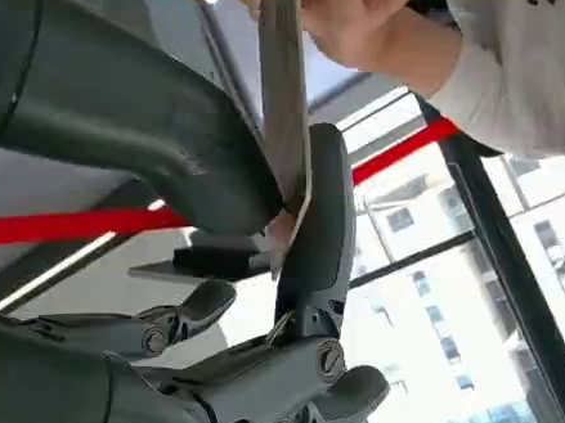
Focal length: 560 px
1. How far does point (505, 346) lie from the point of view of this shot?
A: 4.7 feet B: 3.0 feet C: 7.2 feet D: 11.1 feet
D: 11.1 feet
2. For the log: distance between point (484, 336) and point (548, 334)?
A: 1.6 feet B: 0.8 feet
A: 1.6 feet
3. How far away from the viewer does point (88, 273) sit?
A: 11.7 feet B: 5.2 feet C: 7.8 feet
A: 11.7 feet
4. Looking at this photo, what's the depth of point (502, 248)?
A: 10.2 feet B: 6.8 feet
A: 10.2 feet
